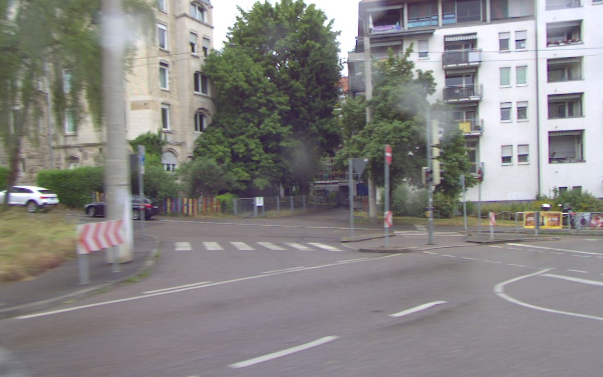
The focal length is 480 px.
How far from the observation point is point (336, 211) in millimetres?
40683

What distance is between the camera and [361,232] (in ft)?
64.9

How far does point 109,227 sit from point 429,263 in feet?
23.1

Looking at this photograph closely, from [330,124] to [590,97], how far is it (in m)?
20.6

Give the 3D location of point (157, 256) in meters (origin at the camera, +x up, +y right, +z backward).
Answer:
(-1.55, -3.41, -11.06)

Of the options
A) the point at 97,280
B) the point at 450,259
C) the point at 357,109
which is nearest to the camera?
the point at 97,280

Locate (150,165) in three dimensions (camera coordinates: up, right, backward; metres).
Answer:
(1.48, -10.09, -31.17)

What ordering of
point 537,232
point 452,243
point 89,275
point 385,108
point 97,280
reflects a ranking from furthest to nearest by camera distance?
point 385,108, point 537,232, point 452,243, point 89,275, point 97,280

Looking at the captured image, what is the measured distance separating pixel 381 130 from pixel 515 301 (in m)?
21.3

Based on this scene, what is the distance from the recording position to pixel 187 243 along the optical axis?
1418 centimetres

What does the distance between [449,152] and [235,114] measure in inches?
777

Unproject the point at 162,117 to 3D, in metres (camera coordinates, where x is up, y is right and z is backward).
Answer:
(5.96, -12.23, -41.38)

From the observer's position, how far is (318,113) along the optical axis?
1803 inches

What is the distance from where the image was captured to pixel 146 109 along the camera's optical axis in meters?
37.4

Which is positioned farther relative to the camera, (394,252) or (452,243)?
(452,243)

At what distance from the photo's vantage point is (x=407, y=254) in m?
13.0

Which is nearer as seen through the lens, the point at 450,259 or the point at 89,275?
the point at 89,275

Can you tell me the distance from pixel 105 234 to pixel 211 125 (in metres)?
33.9

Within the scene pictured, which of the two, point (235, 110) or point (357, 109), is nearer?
point (357, 109)

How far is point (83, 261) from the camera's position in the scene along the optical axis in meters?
8.58

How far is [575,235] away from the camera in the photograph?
2172 centimetres

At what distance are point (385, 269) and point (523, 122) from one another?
117 feet

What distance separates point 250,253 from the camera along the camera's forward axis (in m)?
12.3
